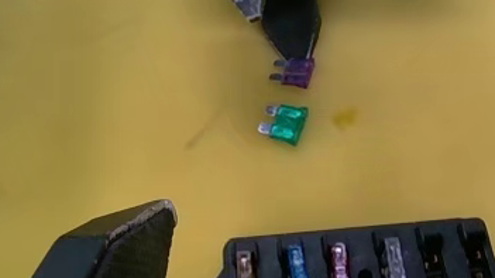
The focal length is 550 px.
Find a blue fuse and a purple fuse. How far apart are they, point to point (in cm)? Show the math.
Blue fuse: pixel (295, 250), depth ≈ 17.9 cm
Purple fuse: pixel (295, 74), depth ≈ 24.8 cm
Offset in the image plane ≈ 6.8 cm
Depth offset = 24.8 - 17.9 = 6.9 cm
Straight-line distance = sqrt(offset in the image plane^2 + depth offset^2) = sqrt(6.8^2 + 6.9^2) = 9.7 cm
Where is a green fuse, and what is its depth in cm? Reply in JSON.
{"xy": [289, 119], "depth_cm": 23.5}
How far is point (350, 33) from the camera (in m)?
0.266
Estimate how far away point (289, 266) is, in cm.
17.7
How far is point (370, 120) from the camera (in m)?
0.240
